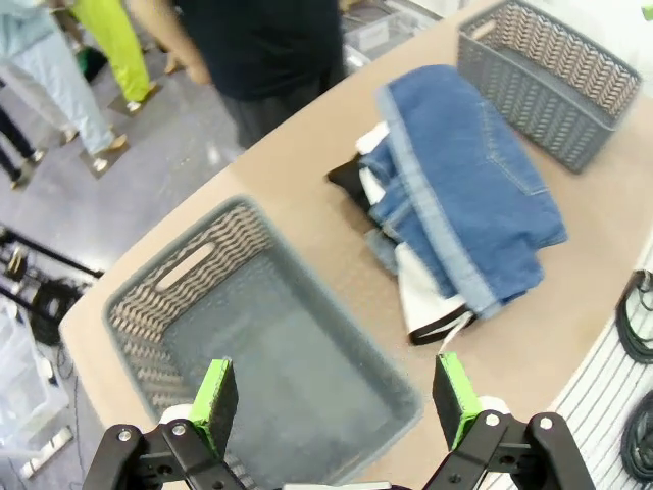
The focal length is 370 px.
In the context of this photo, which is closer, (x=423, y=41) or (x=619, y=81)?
(x=619, y=81)

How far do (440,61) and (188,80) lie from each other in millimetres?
1949

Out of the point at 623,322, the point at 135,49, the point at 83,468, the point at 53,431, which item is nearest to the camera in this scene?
the point at 623,322

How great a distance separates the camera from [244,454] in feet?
1.311

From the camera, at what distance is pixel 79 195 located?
1.833 meters

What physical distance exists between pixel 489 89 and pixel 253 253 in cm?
45.3

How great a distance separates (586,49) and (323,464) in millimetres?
783

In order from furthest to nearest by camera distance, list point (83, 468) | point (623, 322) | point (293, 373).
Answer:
point (83, 468) → point (623, 322) → point (293, 373)

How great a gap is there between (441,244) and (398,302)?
118 millimetres

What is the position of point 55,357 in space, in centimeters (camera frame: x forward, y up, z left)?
(142.8, -55.3, 133.5)

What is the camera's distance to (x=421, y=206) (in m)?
0.375

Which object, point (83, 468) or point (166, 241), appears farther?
point (83, 468)

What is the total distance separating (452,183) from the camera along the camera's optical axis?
1.228ft

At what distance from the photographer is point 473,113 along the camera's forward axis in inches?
14.90

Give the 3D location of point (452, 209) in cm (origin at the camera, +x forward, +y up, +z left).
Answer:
(36.8, 3.8, -13.4)

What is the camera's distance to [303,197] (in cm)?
54.1

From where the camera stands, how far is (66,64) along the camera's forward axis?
4.269 feet

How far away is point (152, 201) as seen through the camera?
5.619 feet

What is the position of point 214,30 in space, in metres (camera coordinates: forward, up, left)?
(0.573, 0.395, 0.200)

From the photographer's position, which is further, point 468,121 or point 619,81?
point 619,81

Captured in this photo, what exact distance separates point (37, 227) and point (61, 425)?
4.012 ft

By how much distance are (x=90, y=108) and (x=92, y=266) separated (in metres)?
0.830

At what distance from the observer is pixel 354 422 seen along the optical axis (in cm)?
40.1
